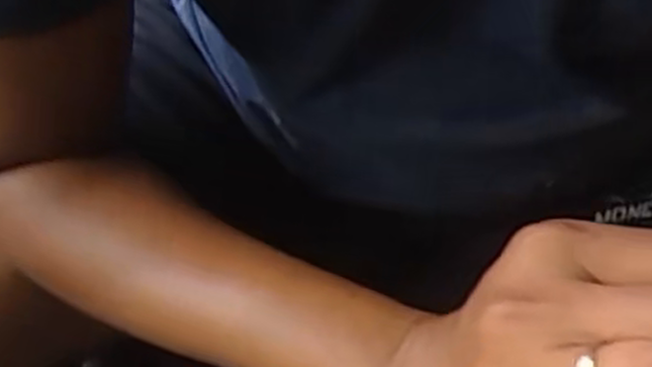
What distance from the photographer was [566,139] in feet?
1.36

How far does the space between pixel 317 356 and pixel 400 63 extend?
138mm

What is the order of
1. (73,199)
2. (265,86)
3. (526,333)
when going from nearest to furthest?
(526,333), (73,199), (265,86)

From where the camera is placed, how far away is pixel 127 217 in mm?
348

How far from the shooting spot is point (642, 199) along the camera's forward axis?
0.51 meters

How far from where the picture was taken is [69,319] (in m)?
0.48

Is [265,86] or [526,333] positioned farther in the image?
[265,86]

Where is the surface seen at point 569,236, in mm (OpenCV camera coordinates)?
(68, 15, 242)

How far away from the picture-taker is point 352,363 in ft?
1.01

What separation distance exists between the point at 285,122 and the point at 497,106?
12.2cm

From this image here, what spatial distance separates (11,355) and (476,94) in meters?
0.30

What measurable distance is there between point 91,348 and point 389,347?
0.26 meters

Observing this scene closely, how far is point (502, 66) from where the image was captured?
0.36 meters

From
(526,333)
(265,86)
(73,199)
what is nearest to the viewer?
(526,333)

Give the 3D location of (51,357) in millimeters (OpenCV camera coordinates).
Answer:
(-167, 107, 467)

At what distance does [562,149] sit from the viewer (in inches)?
16.79

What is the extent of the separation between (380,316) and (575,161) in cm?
18.1

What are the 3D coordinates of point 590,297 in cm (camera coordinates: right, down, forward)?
(6.8, 3.0, 22.4)

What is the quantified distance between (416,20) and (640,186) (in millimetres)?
226

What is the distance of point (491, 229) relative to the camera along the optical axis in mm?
497

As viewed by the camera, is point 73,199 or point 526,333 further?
point 73,199

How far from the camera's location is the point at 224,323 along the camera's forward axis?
1.077 ft

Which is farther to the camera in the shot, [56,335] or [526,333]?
[56,335]
